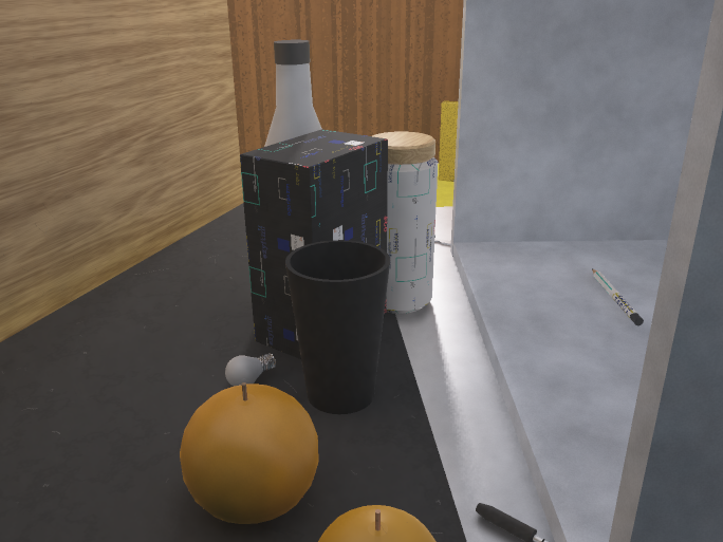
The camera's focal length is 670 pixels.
Give me the depth of the box at (306, 211). Report lengths in cm.
Answer:
about 47.5 cm
Can you tell how far the bulb at (247, 369) is from the camera? Report lengths in cm.
Answer:
about 48.7 cm
Let me know the depth of the jar at (410, 220). Report lengths in cm.
Answer:
about 56.1 cm
Identify whichever of pixel (484, 237) and the plug at (513, 526) lies farther from the camera.
Answer:
pixel (484, 237)
please estimate depth for pixel (507, 229)
Report lengths in cm.
Answer:
about 71.0 cm
need distance the jar at (410, 220) to the plug at (513, 526)
Report lengths in cm.
Answer:
about 27.0 cm
What's the camera's distance to pixel (627, 257)? Report lengths in cm.
Answer:
about 67.6 cm
